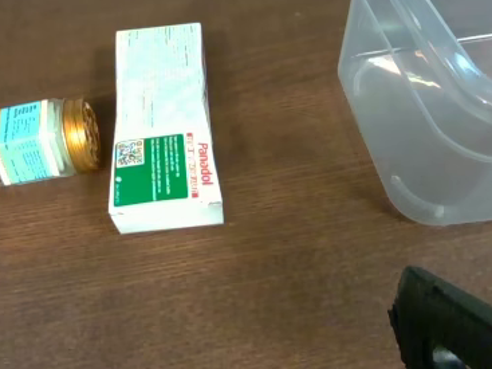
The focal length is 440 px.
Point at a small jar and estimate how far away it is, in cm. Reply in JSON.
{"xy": [42, 133], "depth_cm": 21.2}
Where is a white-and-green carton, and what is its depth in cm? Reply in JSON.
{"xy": [164, 191], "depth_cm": 19.8}
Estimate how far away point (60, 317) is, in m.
0.196
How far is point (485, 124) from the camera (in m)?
0.137
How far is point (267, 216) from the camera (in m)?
0.216
